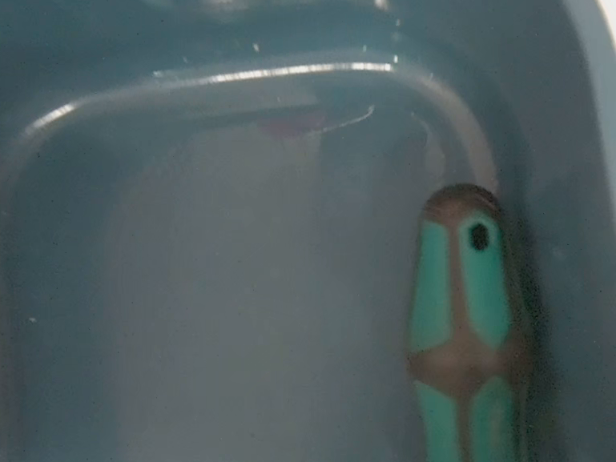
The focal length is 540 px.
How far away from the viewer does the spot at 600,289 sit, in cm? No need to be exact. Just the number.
8
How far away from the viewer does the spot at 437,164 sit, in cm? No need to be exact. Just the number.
14
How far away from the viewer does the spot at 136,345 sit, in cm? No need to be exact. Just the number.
16
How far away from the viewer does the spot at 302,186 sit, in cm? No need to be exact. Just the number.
15
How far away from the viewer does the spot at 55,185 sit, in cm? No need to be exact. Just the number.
16
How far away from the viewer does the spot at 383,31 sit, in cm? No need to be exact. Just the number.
13
